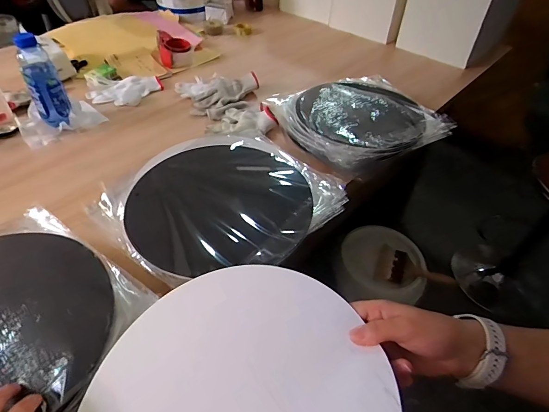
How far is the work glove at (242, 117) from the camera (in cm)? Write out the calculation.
Edge pixels: (206, 129), (278, 121)
True size: about 18.1 cm
Size in the image = sqrt((278 - 206)^2 + (129 - 121)^2) = 72 px
Focal length: about 350 px
Depth = focal length * true size / size in the image = 350 * 18.1 / 72 = 88.0 cm
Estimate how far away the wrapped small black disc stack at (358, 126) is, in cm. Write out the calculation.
Edge pixels: (262, 102), (455, 127)
True size: about 48.2 cm
Size in the image = sqrt((455 - 262)^2 + (127 - 102)^2) = 195 px
Depth = focal length * true size / size in the image = 350 * 48.2 / 195 = 86.5 cm
